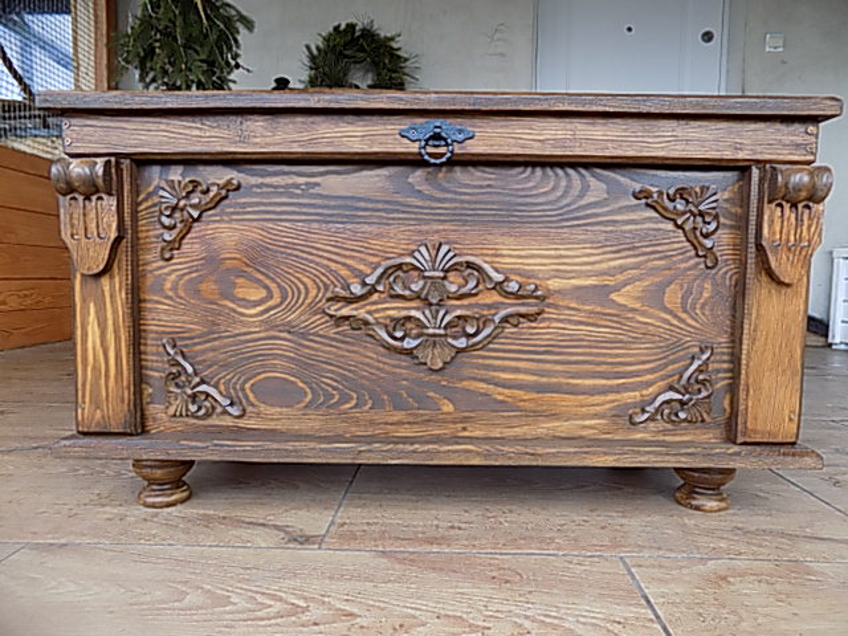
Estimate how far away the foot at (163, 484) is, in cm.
70.9
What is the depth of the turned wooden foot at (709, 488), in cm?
70.3
